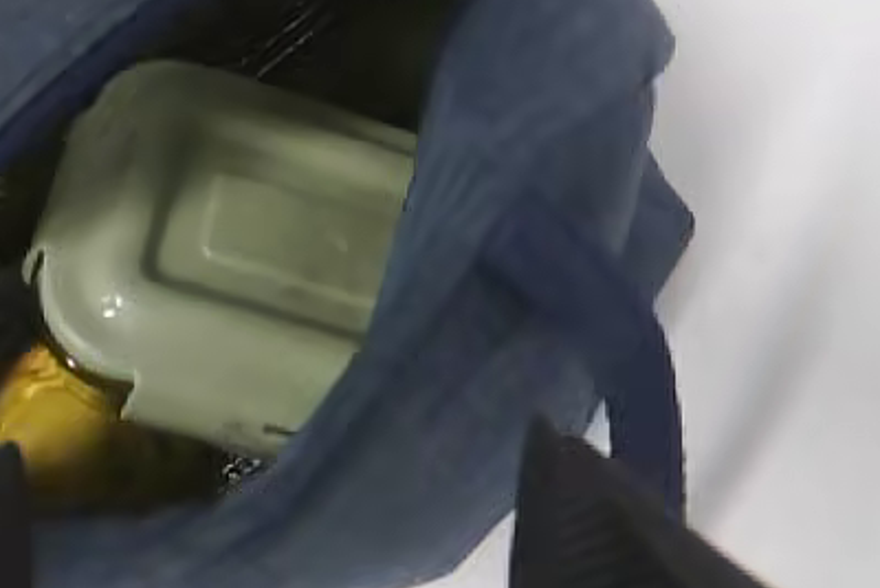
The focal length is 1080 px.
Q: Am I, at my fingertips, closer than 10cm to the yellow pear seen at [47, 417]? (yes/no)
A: no
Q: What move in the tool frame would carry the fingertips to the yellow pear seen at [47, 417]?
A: 5.2cm to the left, 6.5cm down, 12.5cm forward
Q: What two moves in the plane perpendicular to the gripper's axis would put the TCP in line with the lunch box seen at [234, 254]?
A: 0.7cm to the left, 3.4cm down
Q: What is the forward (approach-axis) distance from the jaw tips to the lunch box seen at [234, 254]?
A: roughly 15.0cm
